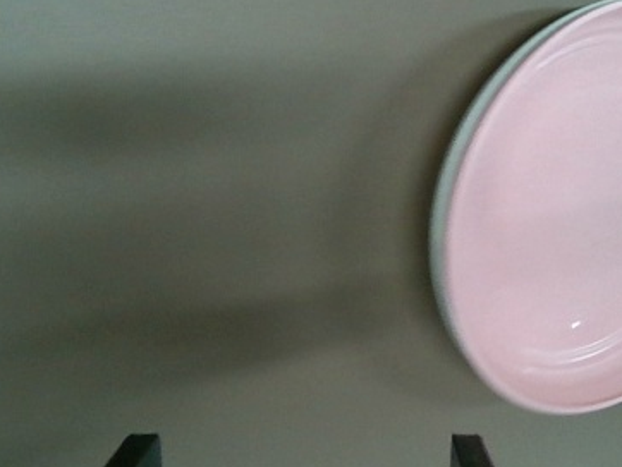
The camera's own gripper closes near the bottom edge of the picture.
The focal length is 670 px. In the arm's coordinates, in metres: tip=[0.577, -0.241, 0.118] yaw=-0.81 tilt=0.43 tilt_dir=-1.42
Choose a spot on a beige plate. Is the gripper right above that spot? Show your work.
Beige plate: at (447, 218)
Going straight down, the gripper lands at: (214, 272)
Gap right in the image ≈ 0.098 m
Gap up in the image ≈ 0.016 m
Image right, in the arm's axes = (cos(yaw), sin(yaw)) = (cos(-0.81), sin(-0.81)) = (0.689, -0.724)
Image up, in the arm's axes = (-sin(yaw), cos(yaw)) = (0.724, 0.689)
Move = gap right × image right + gap up × image up = 0.098 × (0.689, -0.724) + 0.016 × (0.724, 0.689) = (0.079, -0.060) m
New position = tip + move = (0.577, -0.241) + (0.079, -0.060) = (0.656, -0.301) m
Distance to move = √(0.079² + (-0.060)²) = 0.099 m
Lined up (within 0.02 m)? 0.099 ≥ 0.02, so no
